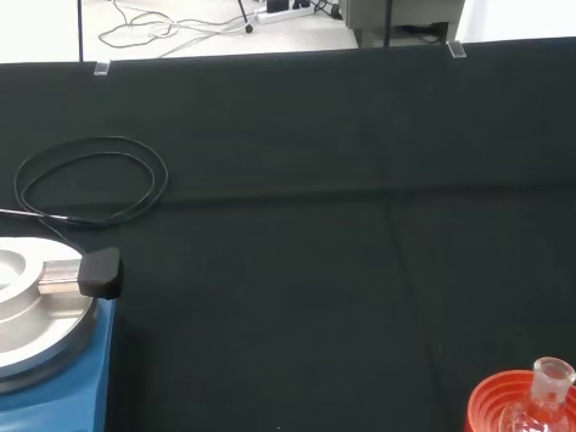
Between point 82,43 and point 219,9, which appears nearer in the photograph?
point 82,43

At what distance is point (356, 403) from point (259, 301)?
5.48 inches

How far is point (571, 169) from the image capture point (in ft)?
2.78

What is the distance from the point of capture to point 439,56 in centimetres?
105.4

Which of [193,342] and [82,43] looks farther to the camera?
[82,43]

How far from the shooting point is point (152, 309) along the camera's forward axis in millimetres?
677

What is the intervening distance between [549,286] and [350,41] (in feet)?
6.95

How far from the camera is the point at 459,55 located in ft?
3.47

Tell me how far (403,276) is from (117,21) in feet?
7.86

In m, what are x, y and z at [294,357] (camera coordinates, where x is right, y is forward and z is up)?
(0.005, 0.635, -0.121)

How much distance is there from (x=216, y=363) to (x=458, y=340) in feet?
0.69

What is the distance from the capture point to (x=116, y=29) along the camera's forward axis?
9.137 feet

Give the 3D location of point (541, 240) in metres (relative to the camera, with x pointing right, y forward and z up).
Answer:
(0.252, 0.753, -0.024)

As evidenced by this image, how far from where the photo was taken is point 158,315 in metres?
0.67

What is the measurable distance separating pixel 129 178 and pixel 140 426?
334 mm

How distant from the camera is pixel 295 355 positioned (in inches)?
25.00

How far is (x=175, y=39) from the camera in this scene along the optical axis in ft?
8.94

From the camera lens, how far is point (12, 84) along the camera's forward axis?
3.265ft

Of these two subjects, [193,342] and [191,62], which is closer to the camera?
[193,342]

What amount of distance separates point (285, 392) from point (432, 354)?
132 mm

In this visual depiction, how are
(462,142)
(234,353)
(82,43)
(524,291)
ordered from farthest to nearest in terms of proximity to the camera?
(82,43) > (462,142) > (524,291) > (234,353)

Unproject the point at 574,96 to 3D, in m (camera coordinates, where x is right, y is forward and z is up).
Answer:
(0.363, 0.968, 0.152)

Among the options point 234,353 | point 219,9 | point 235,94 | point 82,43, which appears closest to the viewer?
point 234,353
